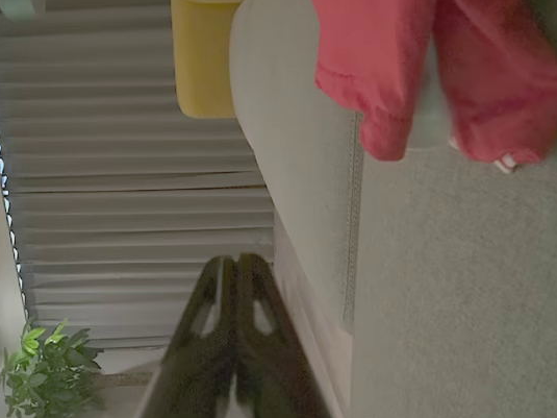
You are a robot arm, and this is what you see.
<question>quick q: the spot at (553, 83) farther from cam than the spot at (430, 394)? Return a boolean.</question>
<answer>False</answer>
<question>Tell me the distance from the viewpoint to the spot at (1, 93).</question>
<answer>About 339 centimetres from the camera.</answer>
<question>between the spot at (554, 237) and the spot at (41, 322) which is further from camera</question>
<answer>The spot at (41, 322) is farther.</answer>
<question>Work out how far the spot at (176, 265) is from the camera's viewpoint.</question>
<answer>The spot at (176, 265) sits about 396 centimetres away.</answer>
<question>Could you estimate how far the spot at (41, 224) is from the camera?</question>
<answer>About 372 centimetres from the camera.</answer>
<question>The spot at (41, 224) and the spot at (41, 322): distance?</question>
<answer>Roughly 86 centimetres.</answer>
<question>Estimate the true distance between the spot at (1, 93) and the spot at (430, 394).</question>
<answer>Looks like 381 centimetres.</answer>
